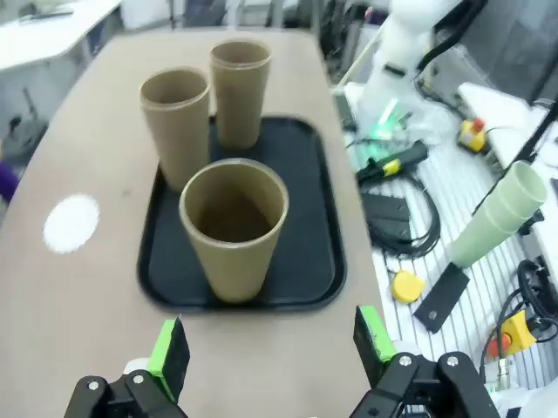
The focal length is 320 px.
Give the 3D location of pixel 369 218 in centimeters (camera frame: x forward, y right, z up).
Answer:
(62.1, 18.7, -1.1)

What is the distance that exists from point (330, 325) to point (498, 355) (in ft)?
1.238

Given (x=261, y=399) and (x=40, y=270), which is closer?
(x=261, y=399)

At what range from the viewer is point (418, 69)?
0.678 metres

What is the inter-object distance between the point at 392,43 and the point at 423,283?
1.778ft

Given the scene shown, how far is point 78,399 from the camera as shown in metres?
0.073

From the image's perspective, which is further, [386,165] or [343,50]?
[343,50]

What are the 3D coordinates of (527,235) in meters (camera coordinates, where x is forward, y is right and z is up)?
(0.637, 0.651, -0.060)

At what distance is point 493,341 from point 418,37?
26.55 inches

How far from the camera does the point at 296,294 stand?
1.236 feet

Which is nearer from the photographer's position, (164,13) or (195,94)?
(195,94)

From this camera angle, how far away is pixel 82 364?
0.295 meters

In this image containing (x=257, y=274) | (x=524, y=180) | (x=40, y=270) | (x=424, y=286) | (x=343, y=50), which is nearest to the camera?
(x=257, y=274)

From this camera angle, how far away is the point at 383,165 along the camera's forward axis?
2.201 feet

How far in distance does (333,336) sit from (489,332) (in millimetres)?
401

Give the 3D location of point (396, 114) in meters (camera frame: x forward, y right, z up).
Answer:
(0.762, 0.314, 0.257)

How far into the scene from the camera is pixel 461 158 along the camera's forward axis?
0.786 meters

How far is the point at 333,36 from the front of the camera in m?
2.069

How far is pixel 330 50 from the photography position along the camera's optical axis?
84.18 inches

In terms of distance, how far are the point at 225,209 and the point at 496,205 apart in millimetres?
444

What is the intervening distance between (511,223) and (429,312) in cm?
21.7

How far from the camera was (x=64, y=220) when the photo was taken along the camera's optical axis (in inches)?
15.83

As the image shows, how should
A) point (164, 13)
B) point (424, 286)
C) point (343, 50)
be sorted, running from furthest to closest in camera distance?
point (164, 13)
point (343, 50)
point (424, 286)
